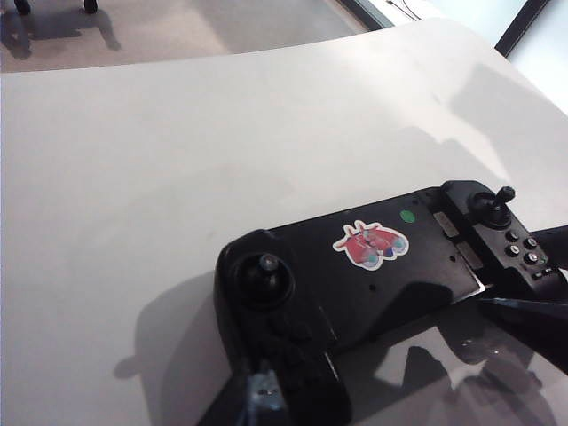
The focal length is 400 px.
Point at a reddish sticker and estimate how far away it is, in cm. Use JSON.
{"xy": [371, 243], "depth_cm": 25.1}
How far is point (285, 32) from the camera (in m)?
1.732
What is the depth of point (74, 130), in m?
0.281
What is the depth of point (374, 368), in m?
0.239
